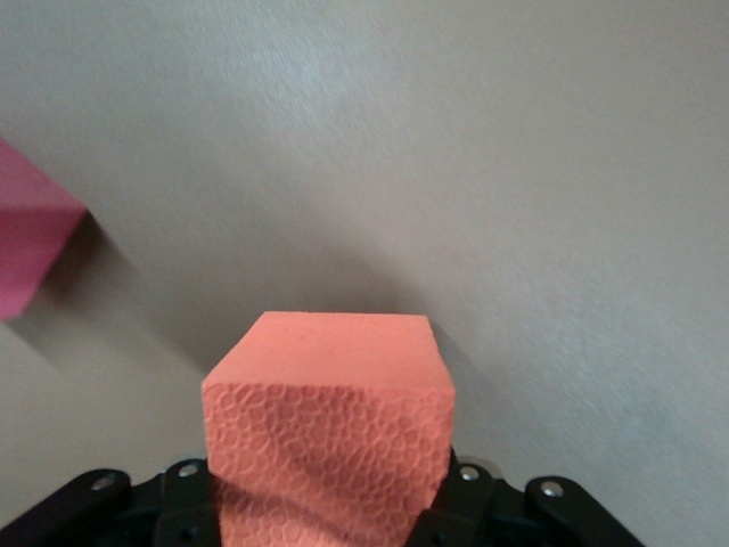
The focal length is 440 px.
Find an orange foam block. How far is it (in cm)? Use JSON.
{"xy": [327, 407], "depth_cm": 10.5}
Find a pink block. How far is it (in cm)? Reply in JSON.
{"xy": [41, 215], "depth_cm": 16.3}
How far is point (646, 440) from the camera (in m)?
0.180
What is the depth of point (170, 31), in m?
0.167
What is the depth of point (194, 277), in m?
0.183
